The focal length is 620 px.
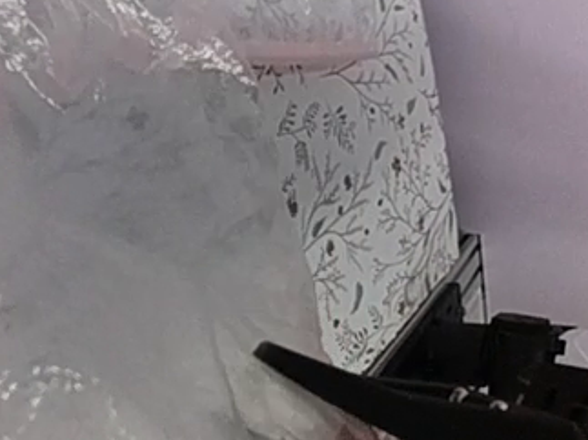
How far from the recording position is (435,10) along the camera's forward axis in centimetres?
69.3

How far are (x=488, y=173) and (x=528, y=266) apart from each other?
130mm

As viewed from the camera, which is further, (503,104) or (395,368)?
(503,104)

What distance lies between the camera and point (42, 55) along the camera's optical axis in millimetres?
247

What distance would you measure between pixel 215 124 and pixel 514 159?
482 millimetres

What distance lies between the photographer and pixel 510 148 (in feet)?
2.321

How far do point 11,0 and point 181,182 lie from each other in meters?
0.122

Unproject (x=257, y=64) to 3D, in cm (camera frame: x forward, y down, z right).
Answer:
(38.4, -9.8, -2.2)

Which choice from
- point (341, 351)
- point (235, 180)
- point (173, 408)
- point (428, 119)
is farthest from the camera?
point (428, 119)

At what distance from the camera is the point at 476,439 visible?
0.132 meters

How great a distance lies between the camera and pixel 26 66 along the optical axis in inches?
9.48

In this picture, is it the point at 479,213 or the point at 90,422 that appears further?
the point at 479,213

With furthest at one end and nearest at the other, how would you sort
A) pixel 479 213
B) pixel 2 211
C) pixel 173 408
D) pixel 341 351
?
pixel 479 213
pixel 341 351
pixel 173 408
pixel 2 211

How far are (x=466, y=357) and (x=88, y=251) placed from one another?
41.4 centimetres

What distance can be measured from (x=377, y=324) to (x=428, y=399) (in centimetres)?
38.6

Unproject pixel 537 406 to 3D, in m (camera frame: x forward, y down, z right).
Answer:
(0.177, 0.056, 0.076)

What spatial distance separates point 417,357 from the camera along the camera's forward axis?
0.572 meters

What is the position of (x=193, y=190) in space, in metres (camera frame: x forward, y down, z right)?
(0.314, -0.015, -0.051)

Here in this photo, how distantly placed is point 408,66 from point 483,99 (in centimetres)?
15.4

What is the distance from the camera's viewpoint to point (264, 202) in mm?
372

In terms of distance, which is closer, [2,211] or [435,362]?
[2,211]

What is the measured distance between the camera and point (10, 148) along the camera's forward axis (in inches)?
9.20

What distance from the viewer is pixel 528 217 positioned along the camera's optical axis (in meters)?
0.727
